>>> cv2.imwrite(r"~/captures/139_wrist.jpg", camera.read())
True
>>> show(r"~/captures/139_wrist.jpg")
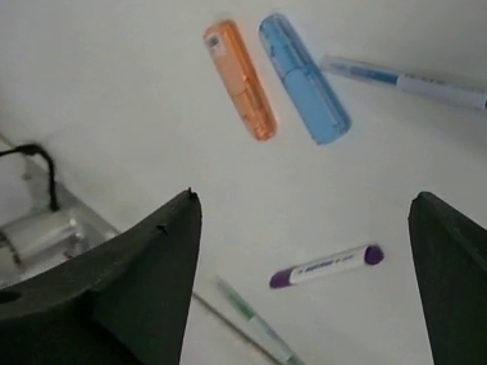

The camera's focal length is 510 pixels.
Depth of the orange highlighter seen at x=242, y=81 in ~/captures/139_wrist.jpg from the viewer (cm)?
Close to 33.8 centimeters.
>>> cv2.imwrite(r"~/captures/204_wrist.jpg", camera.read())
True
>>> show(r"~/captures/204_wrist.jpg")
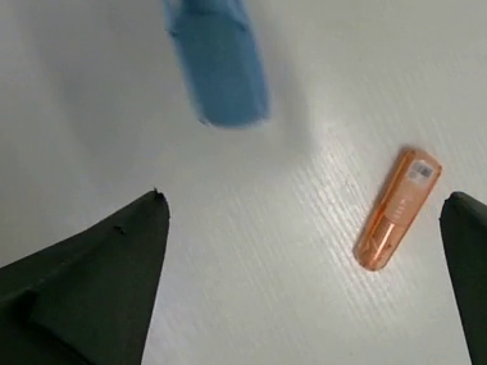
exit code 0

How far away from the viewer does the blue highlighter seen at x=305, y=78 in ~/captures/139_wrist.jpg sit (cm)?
It's roughly 30.1 centimeters from the lens.
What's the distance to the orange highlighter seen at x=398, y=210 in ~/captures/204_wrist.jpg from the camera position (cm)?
Somewhere near 32.7 centimeters.
